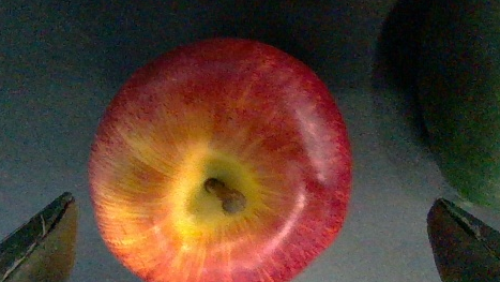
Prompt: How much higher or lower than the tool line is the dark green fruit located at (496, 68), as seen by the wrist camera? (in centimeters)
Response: Offset is 2.0 centimeters up.

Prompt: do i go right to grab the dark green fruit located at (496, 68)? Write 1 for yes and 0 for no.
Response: 1

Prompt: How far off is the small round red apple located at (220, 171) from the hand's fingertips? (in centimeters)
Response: About 1.4 centimeters.

